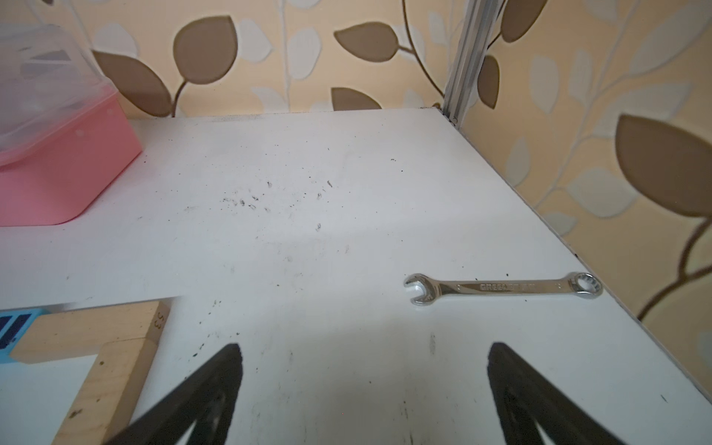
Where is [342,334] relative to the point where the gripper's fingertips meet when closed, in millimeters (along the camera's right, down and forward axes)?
(-14, 32, 97)

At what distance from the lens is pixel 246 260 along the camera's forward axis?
9.25 inches

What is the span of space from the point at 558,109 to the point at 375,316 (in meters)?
0.29

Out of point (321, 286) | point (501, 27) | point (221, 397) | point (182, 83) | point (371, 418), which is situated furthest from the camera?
point (182, 83)

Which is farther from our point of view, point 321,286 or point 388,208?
point 388,208

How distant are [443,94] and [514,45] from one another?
0.473 ft

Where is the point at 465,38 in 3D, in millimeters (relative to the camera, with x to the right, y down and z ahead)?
(164, -263, 389)

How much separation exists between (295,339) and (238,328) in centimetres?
4.5

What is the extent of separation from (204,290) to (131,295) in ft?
0.19

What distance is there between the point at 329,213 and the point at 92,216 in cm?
25.1

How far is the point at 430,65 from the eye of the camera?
48.1 cm

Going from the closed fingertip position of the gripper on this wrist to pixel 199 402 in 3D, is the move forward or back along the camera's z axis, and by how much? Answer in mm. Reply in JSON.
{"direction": "back", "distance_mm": 21}

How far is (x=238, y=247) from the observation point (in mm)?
245

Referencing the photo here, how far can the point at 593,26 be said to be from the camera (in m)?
0.24

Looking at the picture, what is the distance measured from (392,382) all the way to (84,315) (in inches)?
8.84

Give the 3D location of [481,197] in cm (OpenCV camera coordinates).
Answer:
(16.3, -2.7, 33.2)

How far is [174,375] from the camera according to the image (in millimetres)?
169

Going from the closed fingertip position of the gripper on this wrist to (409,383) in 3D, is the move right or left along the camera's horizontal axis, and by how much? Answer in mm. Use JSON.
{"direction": "right", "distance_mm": 33}

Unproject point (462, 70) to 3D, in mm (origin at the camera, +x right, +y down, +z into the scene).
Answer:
(162, -219, 394)

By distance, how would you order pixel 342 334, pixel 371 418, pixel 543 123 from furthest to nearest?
pixel 543 123 > pixel 342 334 > pixel 371 418

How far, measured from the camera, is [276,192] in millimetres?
309

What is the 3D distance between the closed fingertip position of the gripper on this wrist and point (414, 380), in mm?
102

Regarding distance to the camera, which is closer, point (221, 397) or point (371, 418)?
point (221, 397)

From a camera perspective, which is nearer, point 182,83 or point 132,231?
point 132,231

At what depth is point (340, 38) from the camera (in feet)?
1.41

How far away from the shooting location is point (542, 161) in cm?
30.5

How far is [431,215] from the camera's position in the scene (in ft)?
0.98
